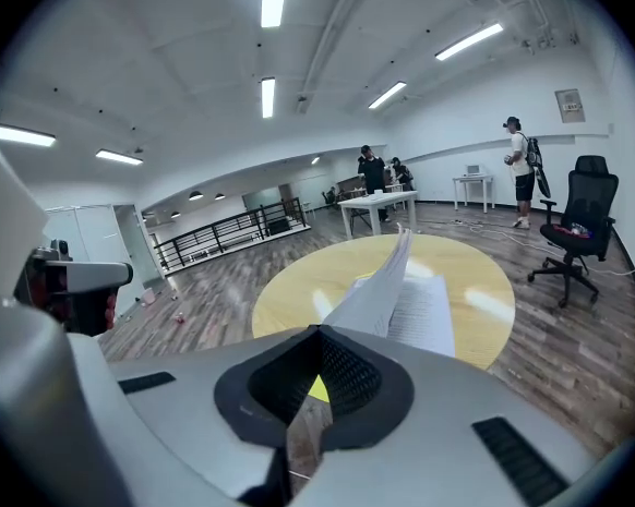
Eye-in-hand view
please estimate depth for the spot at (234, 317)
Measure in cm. Around 158.6 cm.
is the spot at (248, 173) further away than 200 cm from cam Yes.
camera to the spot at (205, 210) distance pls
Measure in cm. I'd estimate 524.5 cm.
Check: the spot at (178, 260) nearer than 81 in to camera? No.
